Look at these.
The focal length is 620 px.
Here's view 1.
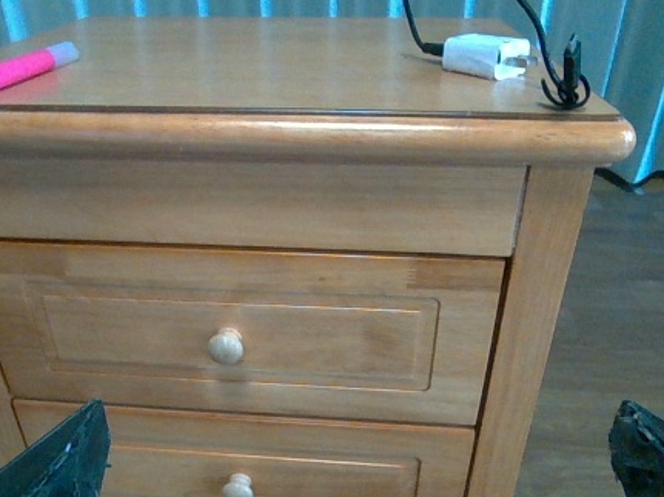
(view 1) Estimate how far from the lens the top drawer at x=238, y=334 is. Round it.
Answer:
43 centimetres
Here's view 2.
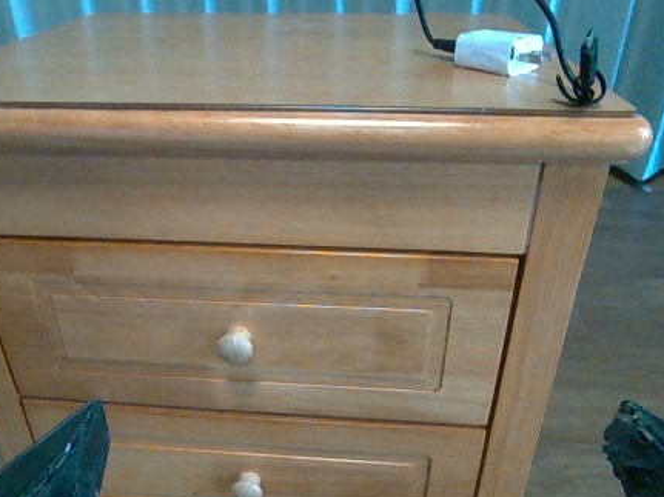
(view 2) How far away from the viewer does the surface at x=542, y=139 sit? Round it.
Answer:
34 centimetres
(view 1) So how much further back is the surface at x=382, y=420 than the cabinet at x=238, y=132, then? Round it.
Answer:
12 centimetres
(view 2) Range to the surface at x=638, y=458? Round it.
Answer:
9 centimetres
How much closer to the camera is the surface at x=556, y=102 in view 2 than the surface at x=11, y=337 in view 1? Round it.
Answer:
9 centimetres
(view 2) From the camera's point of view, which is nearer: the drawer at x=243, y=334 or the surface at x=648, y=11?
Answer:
the drawer at x=243, y=334
